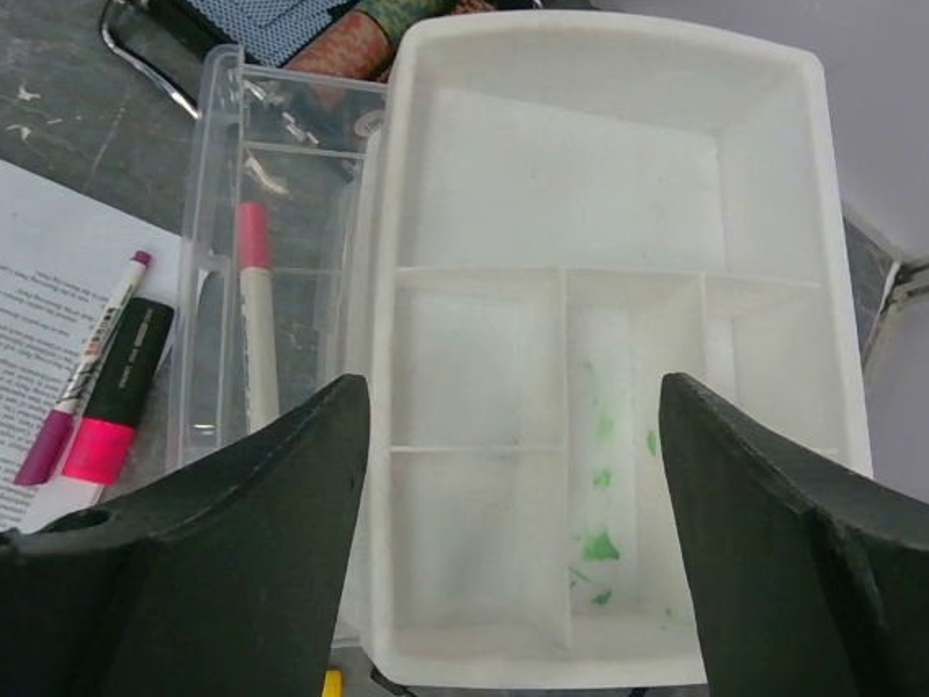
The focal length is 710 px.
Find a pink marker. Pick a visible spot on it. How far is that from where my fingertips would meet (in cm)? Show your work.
Where the fingertips would meet: at (514, 386), depth ≈ 15.0 cm
Pink marker: at (36, 472), depth ≈ 37.5 cm
Ahead = object depth - fingertip depth = 37.5 - 15.0 = 22.5 cm
Right of the fingertips ≈ -25.8 cm
Down from the fingertips ≈ 7.1 cm
Distance = sqrt(ahead^2 + right^2 + down^2) = sqrt(22.5^2 + (-25.8)^2 + 7.1^2) = 35.0 cm
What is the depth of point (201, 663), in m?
0.072
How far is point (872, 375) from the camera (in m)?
0.648
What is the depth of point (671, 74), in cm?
29.1
